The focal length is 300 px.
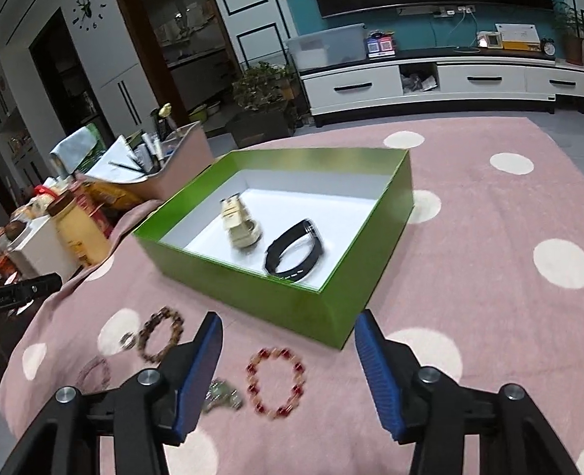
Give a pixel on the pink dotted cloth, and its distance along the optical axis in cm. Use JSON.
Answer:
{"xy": [517, 315], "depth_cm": 19.3}

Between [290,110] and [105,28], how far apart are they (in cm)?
207.2

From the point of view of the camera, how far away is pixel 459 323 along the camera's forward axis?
0.21 meters

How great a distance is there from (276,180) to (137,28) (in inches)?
107.50

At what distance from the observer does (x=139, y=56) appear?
2113 millimetres

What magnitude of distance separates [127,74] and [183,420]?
3100 mm

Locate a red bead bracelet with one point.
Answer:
(275, 387)

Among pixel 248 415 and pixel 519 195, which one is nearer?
pixel 248 415

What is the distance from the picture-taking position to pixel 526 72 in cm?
121.5

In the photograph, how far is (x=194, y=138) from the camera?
23.67 inches

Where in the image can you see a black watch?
(295, 253)

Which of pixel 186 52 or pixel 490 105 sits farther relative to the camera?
pixel 186 52

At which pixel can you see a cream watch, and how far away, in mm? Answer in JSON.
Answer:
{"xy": [241, 228], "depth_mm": 333}

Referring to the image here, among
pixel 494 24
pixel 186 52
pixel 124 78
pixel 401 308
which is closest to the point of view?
pixel 401 308

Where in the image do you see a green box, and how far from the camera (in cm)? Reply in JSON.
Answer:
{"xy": [275, 288], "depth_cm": 21.1}

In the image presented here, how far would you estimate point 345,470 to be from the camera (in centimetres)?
15.3

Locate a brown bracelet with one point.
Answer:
(162, 335)

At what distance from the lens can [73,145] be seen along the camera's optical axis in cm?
58.7

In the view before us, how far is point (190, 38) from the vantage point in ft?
11.20

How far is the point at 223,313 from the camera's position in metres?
0.30

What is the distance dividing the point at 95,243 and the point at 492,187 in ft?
2.05

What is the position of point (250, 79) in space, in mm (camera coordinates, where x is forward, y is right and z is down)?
(1856, -282, -1075)

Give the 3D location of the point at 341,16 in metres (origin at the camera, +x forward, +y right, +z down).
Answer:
(1.617, 0.332, -1.478)
